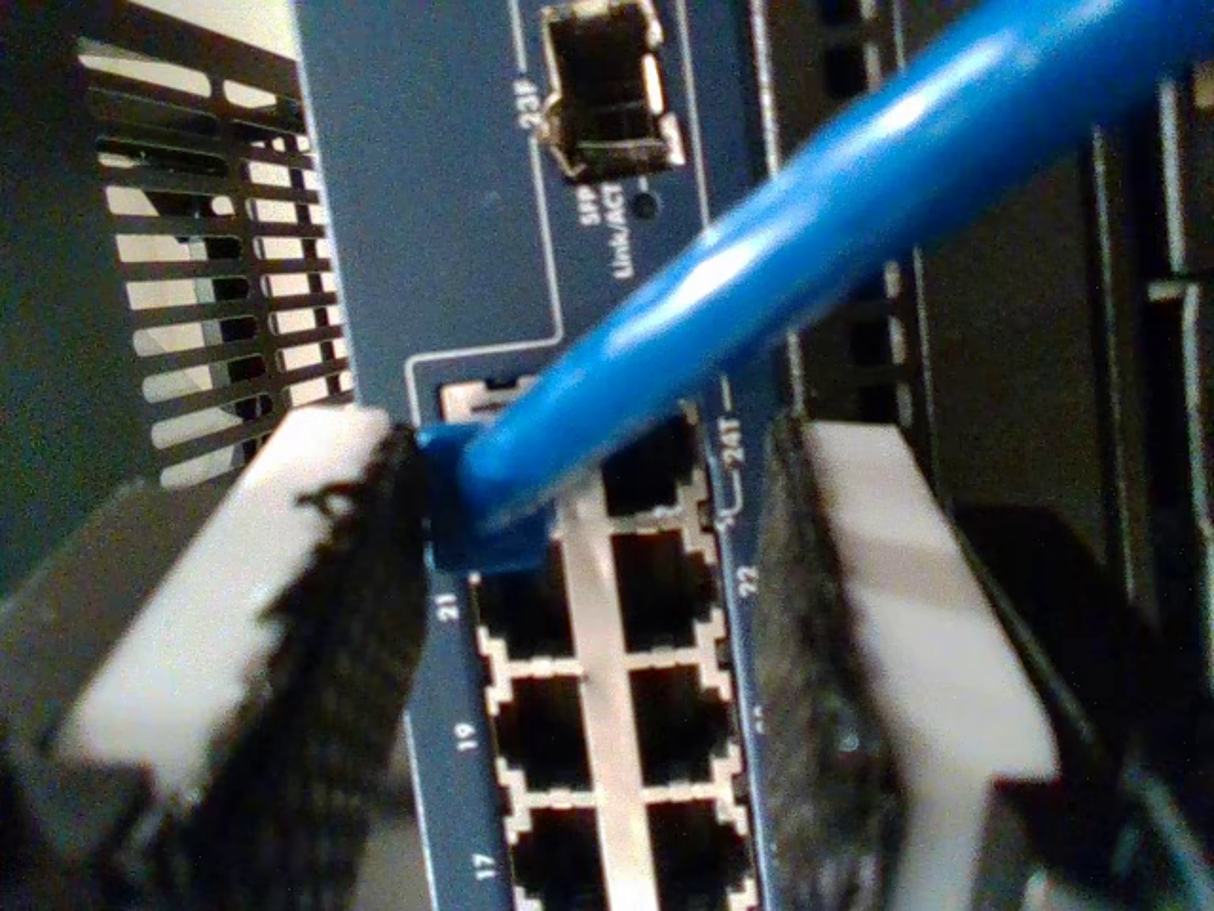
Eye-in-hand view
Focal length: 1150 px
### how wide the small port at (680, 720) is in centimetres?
1.0 cm

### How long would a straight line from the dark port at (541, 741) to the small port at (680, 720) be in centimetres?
1.6 cm

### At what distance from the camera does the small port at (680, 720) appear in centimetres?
13.2 cm

